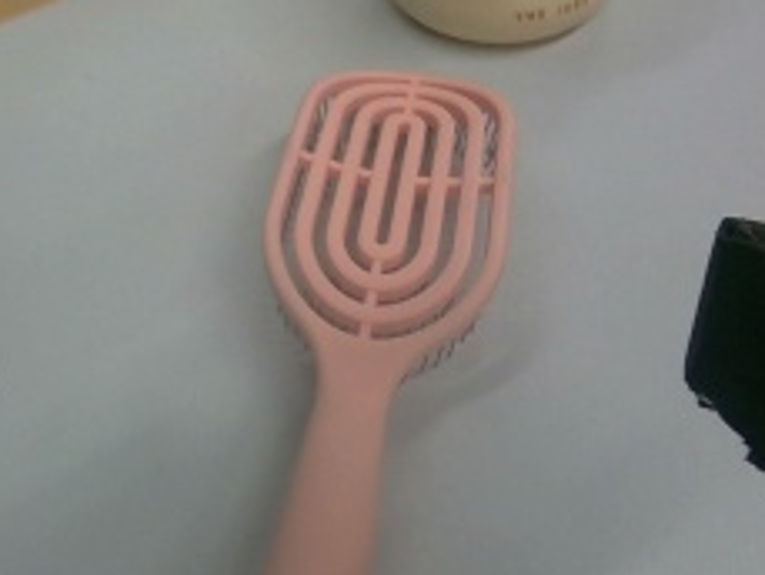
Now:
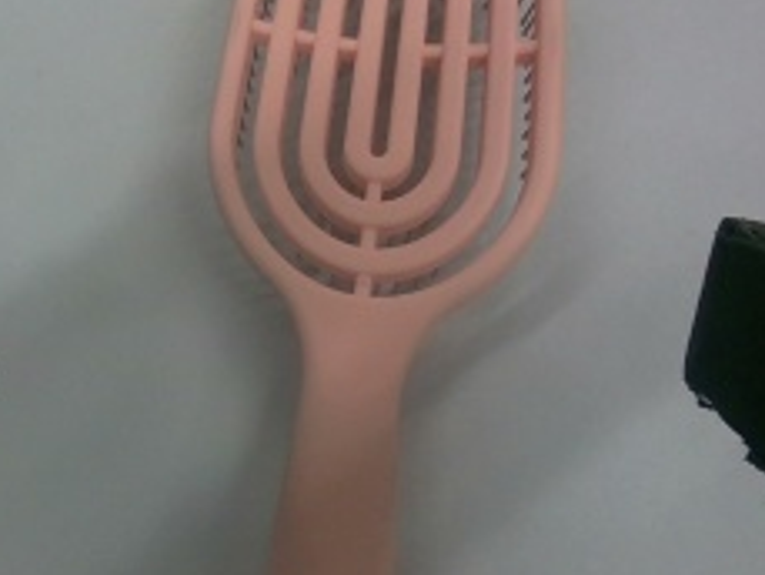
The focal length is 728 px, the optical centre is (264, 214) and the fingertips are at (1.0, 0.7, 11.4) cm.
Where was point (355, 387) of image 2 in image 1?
[353, 404]
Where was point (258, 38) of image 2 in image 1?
[304, 163]
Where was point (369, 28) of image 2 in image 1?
[380, 164]
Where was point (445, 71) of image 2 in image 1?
[431, 194]
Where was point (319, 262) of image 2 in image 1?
[334, 313]
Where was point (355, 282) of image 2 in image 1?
[359, 328]
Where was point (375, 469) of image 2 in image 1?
[368, 471]
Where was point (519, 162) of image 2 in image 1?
[480, 253]
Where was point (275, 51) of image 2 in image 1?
[315, 172]
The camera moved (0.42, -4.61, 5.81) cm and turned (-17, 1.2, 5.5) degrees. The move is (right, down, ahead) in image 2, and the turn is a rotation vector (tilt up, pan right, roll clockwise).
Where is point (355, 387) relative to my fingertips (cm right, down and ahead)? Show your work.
Same point in image 1: (353, 404)
Lens distortion: small
Corrected for the turn = (353, 404) rotated by (17, -1.2, -5.5) degrees = (342, 176)
Disparity in y = 176 − 387 = -211 px
Pixels from centre = 176 − 214 = -38 px
Depth = (focal length × move down − pixels from centre × move ahead) ÷ disparity = (728 × (-4.61) − (-38) × 5.81) ÷ (-211) = (-3356.08 − (-220.78)) ÷ (-211) = -3135.3 ÷ (-211) = 14.9 cm
Right of the camera = (x − centre x) × depth ÷ focal length = (355 − 264) × 14.9 ÷ 728 = 1.9 cm
Down from the camera = (y − centre y) × depth ÷ focal length = (387 − 214) × 14.9 ÷ 728 = 3.5 cm
Offset = (right, down, depth) − fingertips = (1.9, 3.5, 14.9) − (1.0, 0.7, 11.4) = (0.9, 2.8, 3.5) cm
Between the fingers? no
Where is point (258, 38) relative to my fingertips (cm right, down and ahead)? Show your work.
Same point in image 1: (304, 163)
Lens distortion: small
Corrected for the turn = (304, 163) rotated by (17, -1.2, -5.5) degrees = (275, -68)
Disparity in y = -68 − 38 = -106 px
Pixels from centre = -68 − 214 = -282 px
Depth = (focal length × move down − pixels from centre × move ahead) ÷ disparity = (728 × (-4.61) − (-282) × 5.81) ÷ (-106) = (-3356.08 − (-1638.42)) ÷ (-106) = -1717.66 ÷ (-106) = 16.2 cm
Right of the camera = (x − centre x) × depth ÷ focal length = (258 − 264) × 16.2 ÷ 728 = -0.1 cm
Down from the camera = (y − centre y) × depth ÷ focal length = (38 − 214) × 16.2 ÷ 728 = -3.9 cm
Offset = (right, down, depth) − fingertips = (-0.1, -3.9, 16.2) − (1.0, 0.7, 11.4) = (-1.1, -4.6, 4.8) cm
Between the fingers? no
